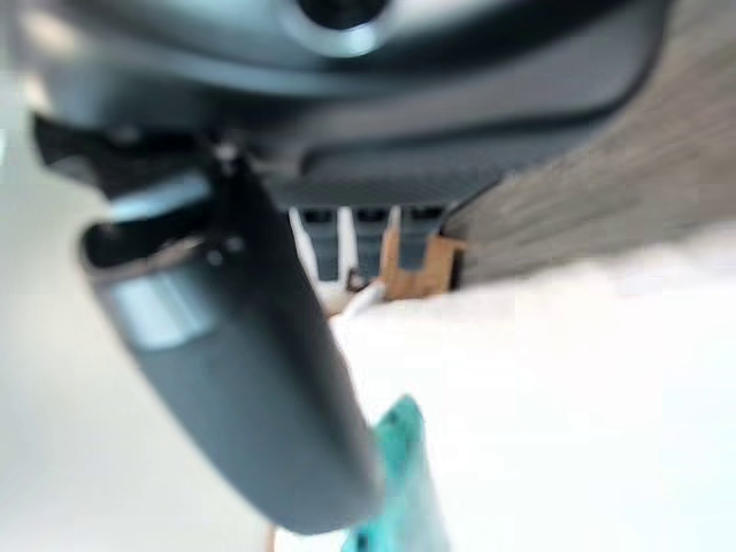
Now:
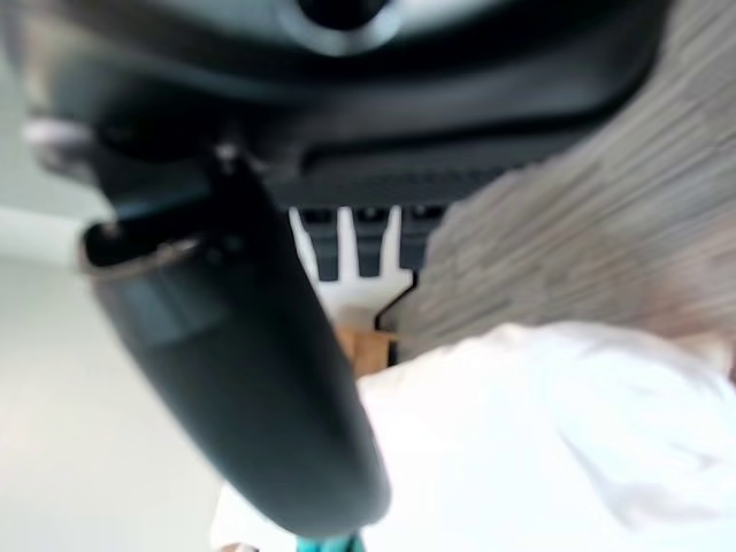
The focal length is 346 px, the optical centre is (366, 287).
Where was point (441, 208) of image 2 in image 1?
on the gripper
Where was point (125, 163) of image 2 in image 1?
on the gripper
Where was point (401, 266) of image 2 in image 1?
on the gripper
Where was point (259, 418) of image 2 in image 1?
on the gripper
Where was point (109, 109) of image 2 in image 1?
on the gripper
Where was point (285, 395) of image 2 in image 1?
on the gripper
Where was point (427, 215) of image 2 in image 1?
on the gripper
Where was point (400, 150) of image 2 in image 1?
on the gripper
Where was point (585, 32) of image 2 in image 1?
on the gripper
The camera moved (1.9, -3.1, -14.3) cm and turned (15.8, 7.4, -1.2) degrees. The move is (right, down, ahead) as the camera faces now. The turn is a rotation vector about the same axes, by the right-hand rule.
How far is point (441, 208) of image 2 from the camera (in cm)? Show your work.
Match in image 1: it moves with the camera, so can't triangulate
Estimated depth ≈ 12.8 cm
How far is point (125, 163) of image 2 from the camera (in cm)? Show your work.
Match in image 1: it moves with the camera, so can't triangulate
Estimated depth ≈ 5.0 cm
